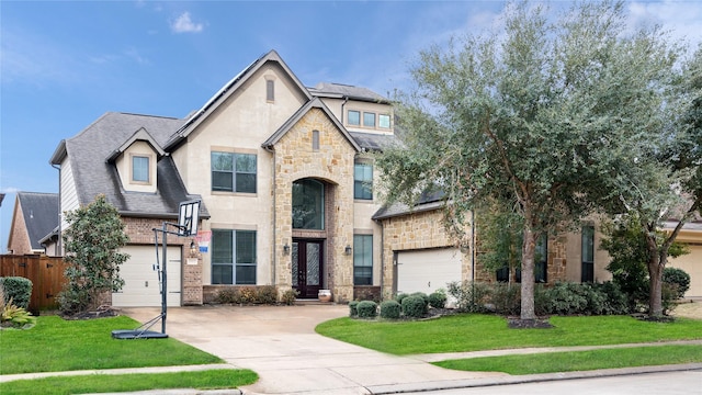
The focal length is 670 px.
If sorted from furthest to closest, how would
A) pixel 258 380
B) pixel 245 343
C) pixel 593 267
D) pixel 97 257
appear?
pixel 593 267, pixel 97 257, pixel 245 343, pixel 258 380

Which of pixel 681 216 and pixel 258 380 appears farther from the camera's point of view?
pixel 681 216

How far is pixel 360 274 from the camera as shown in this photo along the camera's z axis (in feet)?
88.2

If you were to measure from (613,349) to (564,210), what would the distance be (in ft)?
16.0

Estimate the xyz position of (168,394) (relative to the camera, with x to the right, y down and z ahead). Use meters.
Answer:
(-2.66, 2.86, 9.74)

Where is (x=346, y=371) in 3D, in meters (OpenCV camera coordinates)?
(-0.09, 3.11, 11.98)

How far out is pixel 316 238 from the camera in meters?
26.3

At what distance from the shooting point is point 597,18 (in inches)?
648

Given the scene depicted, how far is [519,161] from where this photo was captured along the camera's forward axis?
16312 mm

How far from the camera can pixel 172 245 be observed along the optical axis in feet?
75.3

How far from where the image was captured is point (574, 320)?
1861 centimetres

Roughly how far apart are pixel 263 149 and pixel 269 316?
728 centimetres

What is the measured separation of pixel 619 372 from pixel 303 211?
15742mm

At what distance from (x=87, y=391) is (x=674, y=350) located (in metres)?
11.6

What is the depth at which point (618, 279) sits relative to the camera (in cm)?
2212

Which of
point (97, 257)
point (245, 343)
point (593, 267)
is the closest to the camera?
point (245, 343)

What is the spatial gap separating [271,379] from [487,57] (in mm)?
9376

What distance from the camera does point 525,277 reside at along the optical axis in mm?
17266

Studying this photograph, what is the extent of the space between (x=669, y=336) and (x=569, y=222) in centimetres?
398

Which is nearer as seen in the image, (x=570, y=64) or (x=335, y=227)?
(x=570, y=64)

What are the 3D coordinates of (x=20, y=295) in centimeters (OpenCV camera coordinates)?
(-882, 262, 1786)

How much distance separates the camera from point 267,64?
25438mm

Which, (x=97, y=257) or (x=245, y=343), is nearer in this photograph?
(x=245, y=343)
